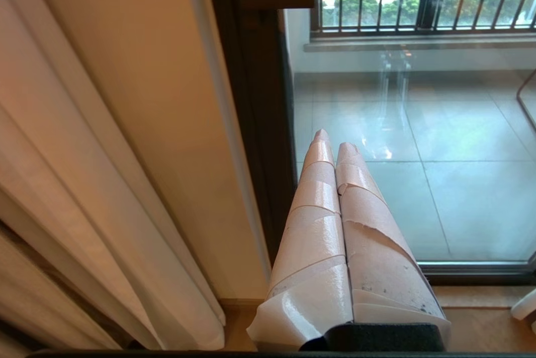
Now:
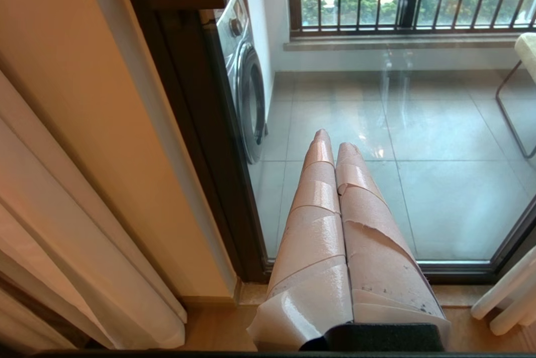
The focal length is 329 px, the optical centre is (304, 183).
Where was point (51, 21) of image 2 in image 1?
[142, 21]
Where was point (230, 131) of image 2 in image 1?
[290, 131]
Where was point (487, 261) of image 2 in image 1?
[525, 262]
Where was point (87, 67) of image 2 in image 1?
[168, 67]
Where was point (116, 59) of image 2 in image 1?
[199, 58]
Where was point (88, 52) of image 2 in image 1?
[173, 52]
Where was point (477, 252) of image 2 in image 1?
[514, 253]
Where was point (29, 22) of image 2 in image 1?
[120, 23]
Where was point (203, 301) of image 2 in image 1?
[241, 303]
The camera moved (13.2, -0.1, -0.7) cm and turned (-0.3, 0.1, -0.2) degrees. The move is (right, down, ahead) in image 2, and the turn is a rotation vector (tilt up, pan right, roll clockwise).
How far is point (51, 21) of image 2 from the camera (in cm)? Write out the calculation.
In image 1: (142, 21)
Lens distortion: small
Corrected for the turn = (142, 21) rotated by (0.3, -0.1, 0.2) degrees = (141, 18)
Shift in x = 141 - 51 = 90 px
Pixels from centre = 141 - 304 = -163 px
Depth = (focal length * move right - pixels from centre * move ahead) / shift = (329 * 13.2 - (-163) * (-0.7)) / 90 = (4342.8 - 114.1) / 90 = 4228.7 / 90 = 47.0 cm
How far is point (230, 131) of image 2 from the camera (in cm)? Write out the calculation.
In image 1: (290, 131)
Lens distortion: small
Corrected for the turn = (290, 131) rotated by (0.3, -0.1, 0.2) degrees = (290, 129)
Shift in x = 290 - 230 = 60 px
Pixels from centre = 290 - 304 = -14 px
Depth = (focal length * move right - pixels from centre * move ahead) / shift = (329 * 13.2 - (-14) * (-0.7)) / 60 = (4342.8 - 9.8) / 60 = 4333 / 60 = 72.2 cm
